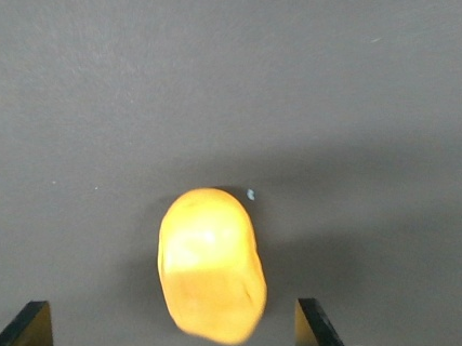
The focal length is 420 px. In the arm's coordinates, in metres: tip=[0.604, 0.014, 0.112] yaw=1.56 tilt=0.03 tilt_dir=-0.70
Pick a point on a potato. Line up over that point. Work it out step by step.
Potato: pixel (211, 265)
Going straight down, the gripper lands at: (184, 274)
Offset right in the picture ≈ 0.014 m
Offset up in the picture ≈ 0.005 m
Picture right, in the arm's axes = (cos(yaw), sin(yaw)) = (cos(1.56), sin(1.56)) = (0.011, 1.000)
Picture up, in the arm's axes = (-sin(yaw), cos(yaw)) = (-1.000, 0.011)
Move = offset right × picture right + offset up × picture up = 0.014 × (0.011, 1.000) + 0.005 × (-1.000, 0.011) = (-0.005, 0.014) m
New position = tip + move = (0.604, 0.014) + (-0.005, 0.014) = (0.599, 0.028) m
Distance to move = √((-0.005)² + 0.014²) = 0.015 m
Lined up to begin with (within 0.02 m)? 0.015 < 0.02, so yes
